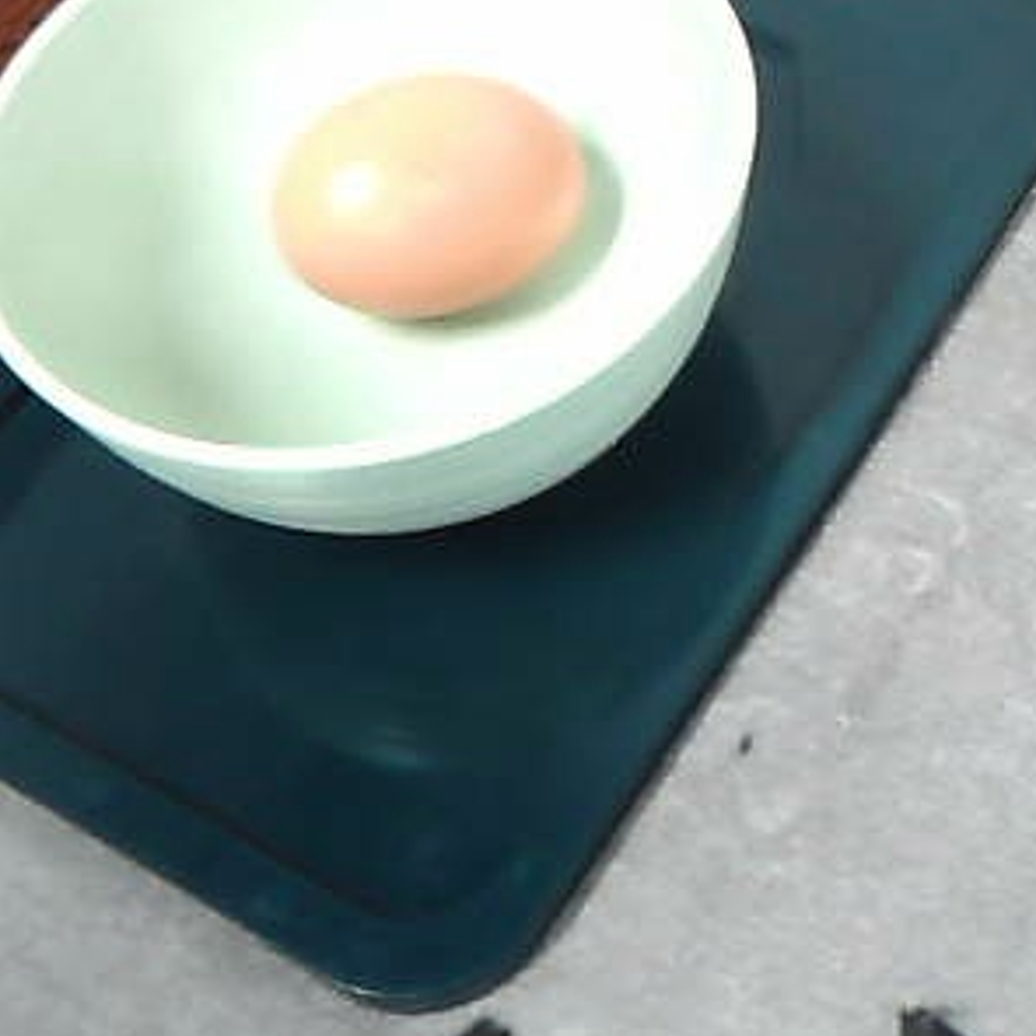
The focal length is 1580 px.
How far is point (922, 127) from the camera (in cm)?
33.0
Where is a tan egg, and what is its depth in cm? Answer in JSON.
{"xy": [432, 194], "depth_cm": 28.4}
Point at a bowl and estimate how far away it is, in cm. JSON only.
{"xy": [127, 281], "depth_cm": 29.0}
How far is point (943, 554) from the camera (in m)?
0.29
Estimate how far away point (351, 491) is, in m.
0.25
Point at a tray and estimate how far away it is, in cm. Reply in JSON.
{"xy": [383, 743], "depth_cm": 28.0}
